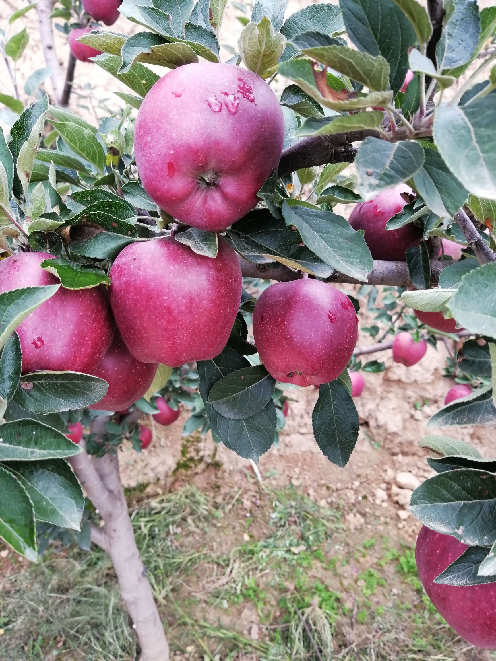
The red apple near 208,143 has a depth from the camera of 29 cm.
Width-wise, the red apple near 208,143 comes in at 8 cm.
